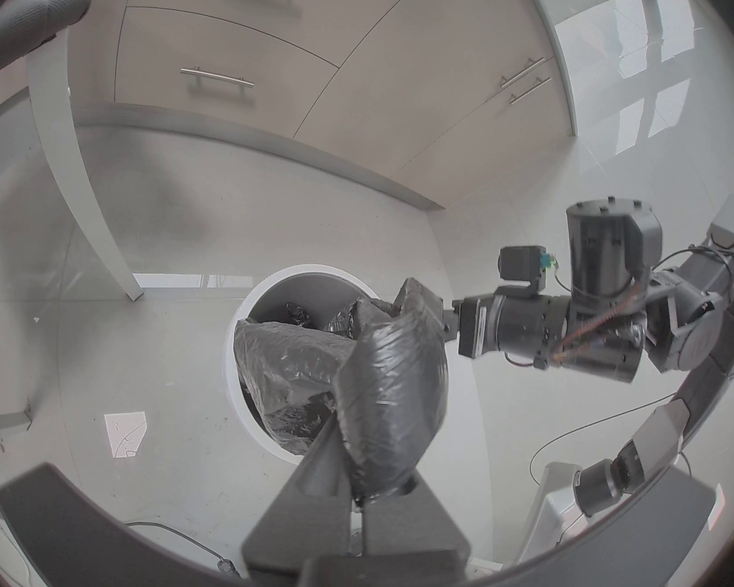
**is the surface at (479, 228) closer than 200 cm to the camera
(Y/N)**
Y

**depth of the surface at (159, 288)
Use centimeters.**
31.9 cm

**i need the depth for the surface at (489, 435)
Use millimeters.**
858 mm

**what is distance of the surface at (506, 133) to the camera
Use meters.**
0.592 m

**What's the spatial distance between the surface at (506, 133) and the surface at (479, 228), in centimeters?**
41.5 cm

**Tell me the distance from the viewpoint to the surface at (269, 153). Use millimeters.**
588 mm

